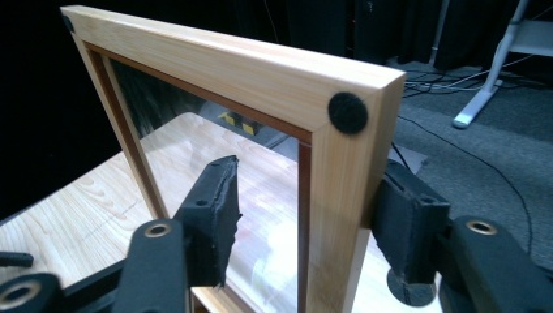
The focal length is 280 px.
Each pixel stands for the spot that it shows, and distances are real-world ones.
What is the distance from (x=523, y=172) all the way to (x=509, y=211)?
235 millimetres

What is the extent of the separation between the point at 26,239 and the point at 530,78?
219.7cm

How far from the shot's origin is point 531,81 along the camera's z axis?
1560 millimetres

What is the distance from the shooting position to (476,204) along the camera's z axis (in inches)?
43.07

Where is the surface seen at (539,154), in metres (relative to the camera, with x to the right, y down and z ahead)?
(1.136, -0.008, 1.215)

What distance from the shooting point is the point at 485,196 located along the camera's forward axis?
1112 mm

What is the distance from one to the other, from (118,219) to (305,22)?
1.348m

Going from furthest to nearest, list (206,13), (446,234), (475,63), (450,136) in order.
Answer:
(475,63) → (450,136) → (206,13) → (446,234)

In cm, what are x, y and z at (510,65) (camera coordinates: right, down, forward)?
(131.0, -50.6, 157.1)

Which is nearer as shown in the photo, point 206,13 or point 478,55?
point 206,13

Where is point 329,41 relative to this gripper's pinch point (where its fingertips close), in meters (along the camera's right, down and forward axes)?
(0.267, -0.602, 1.349)

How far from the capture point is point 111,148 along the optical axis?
47.79 inches

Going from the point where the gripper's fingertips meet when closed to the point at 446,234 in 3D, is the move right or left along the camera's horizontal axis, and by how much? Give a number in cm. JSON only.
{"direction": "right", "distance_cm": 3.5}

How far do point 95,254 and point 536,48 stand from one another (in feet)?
6.084

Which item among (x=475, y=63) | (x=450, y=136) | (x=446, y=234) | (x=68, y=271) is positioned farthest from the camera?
(x=475, y=63)

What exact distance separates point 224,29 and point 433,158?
3.785ft

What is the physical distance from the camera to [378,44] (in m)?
1.669

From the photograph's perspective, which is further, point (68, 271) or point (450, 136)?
point (450, 136)

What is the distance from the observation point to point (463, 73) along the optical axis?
1.720 m

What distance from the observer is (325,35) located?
1.454 metres

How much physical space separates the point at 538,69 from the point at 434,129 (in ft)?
2.319

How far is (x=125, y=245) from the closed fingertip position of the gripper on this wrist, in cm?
38.5

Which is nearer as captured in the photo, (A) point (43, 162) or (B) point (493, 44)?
(A) point (43, 162)

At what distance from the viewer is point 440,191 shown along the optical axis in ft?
3.807

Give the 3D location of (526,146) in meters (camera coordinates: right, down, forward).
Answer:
(1.117, -0.043, 1.256)

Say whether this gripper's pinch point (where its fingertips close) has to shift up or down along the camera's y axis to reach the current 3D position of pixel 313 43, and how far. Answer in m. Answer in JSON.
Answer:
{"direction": "up", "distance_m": 0.609}

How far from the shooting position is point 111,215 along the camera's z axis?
0.447m
